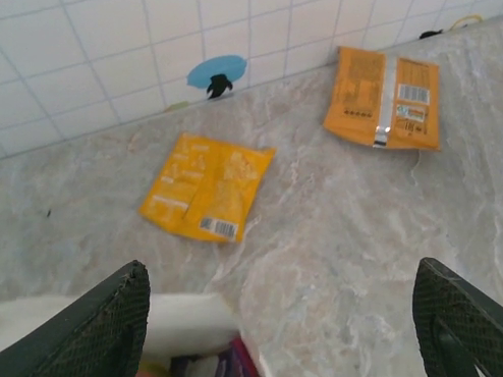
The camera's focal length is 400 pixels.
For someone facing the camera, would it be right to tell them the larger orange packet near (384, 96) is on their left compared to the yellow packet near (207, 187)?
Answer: yes
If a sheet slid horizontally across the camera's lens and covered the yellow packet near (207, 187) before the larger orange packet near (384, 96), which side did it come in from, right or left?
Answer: left
